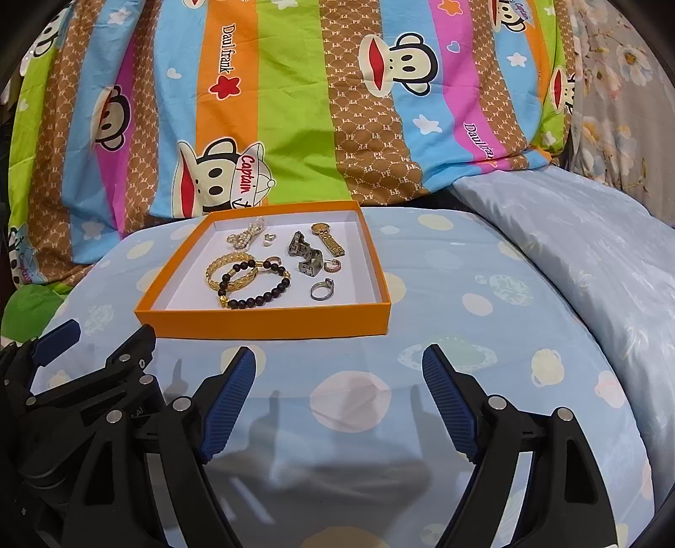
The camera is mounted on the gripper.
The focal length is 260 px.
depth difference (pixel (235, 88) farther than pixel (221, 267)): 13.3 centimetres
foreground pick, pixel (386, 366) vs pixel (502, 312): Pixel (386, 366)
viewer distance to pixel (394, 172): 41.8 centimetres
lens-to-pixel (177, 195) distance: 43.2 centimetres
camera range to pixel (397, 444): 12.5 centimetres
